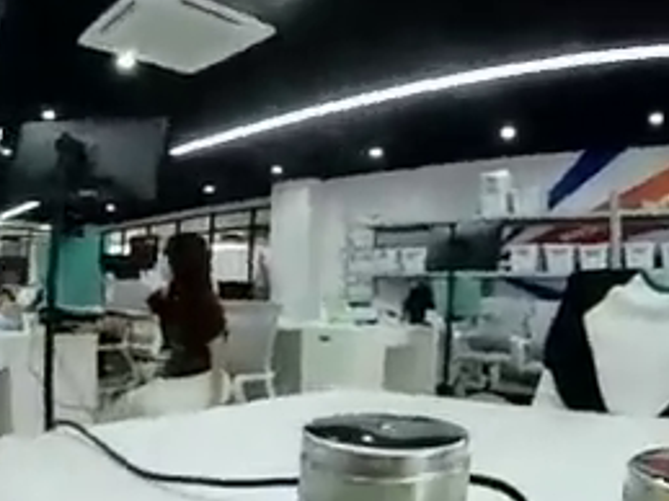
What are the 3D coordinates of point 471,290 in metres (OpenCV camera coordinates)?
(0.903, 0.255, 3.524)

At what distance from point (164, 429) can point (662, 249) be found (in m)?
4.46

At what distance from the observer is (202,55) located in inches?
130.02

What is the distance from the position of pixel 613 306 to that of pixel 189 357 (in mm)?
1684

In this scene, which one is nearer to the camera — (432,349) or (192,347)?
(192,347)

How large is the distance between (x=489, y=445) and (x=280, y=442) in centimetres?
25.4

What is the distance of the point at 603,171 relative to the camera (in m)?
4.62

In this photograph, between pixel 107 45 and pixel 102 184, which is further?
pixel 107 45

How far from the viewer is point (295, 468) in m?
0.51

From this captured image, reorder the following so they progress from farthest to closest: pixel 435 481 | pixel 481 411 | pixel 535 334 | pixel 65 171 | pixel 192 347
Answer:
1. pixel 535 334
2. pixel 192 347
3. pixel 65 171
4. pixel 481 411
5. pixel 435 481

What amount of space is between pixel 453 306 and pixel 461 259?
0.32 meters

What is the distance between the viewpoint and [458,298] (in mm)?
3521

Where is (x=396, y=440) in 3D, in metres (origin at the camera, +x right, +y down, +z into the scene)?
(0.019, 0.057, 0.158)

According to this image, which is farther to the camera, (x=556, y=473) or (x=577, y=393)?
(x=577, y=393)

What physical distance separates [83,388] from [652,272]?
75.97 inches

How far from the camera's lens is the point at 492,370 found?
157.68 inches

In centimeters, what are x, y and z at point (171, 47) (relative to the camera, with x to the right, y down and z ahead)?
(-101.4, -129.8, 318.3)

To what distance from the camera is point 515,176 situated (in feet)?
16.86

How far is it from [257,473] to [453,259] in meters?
3.23

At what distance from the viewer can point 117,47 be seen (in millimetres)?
3096

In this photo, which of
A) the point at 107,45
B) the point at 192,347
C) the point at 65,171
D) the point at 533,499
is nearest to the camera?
the point at 533,499

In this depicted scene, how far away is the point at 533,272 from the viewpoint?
4642 millimetres

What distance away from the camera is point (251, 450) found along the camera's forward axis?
1.856 ft
